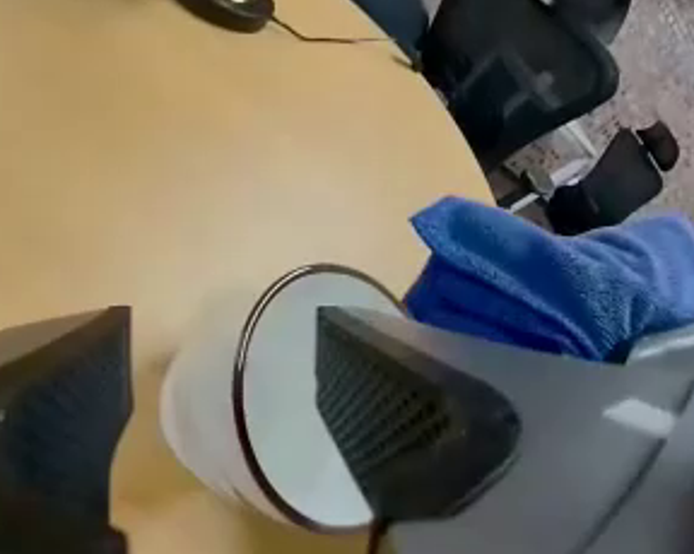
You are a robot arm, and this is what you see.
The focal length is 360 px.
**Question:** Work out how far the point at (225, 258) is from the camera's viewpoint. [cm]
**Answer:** 21.2 cm

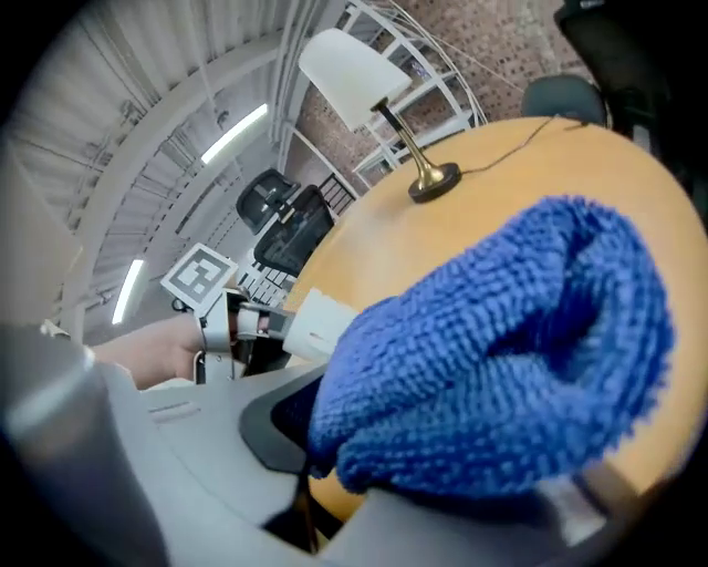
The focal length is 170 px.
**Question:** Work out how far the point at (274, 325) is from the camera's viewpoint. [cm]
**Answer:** 16.6 cm

